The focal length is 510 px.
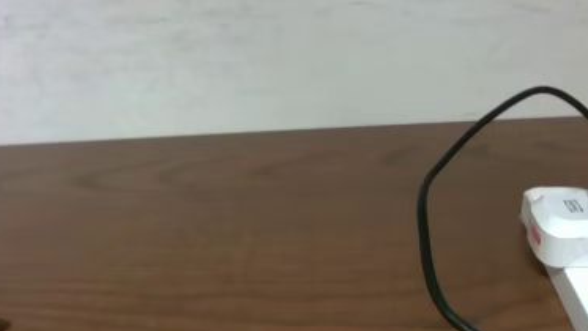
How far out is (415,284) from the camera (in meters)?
0.349

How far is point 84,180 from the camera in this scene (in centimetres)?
57.2

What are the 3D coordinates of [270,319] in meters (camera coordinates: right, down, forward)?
(-0.015, 0.103, 0.341)

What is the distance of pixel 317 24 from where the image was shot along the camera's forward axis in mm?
564

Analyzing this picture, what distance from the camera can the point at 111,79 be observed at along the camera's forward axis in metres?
0.632

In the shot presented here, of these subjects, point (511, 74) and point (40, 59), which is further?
point (40, 59)

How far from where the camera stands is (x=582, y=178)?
44.1 cm

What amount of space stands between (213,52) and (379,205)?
0.273 metres

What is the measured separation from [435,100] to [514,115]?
9.6 cm

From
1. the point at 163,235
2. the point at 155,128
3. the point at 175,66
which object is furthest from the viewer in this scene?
the point at 155,128

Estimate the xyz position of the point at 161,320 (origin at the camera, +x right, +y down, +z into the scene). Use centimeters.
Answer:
(-8.9, 10.7, 35.6)

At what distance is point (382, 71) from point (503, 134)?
5.97 inches

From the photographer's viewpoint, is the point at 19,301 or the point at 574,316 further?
the point at 19,301

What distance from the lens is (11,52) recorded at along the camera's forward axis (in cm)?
63.7

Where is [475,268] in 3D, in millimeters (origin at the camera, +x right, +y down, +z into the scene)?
(131, 74, 353)

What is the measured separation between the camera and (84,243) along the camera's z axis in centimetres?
45.8

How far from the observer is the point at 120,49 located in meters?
0.614

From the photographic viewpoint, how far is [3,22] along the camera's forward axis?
24.47 inches

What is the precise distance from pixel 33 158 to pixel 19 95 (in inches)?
3.17

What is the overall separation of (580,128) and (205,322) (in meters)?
0.445

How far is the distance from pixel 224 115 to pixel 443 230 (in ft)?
1.066

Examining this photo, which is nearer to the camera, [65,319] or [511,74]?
[65,319]

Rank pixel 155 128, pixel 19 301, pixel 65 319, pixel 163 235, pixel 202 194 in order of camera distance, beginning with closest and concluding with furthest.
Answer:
pixel 65 319
pixel 19 301
pixel 163 235
pixel 202 194
pixel 155 128
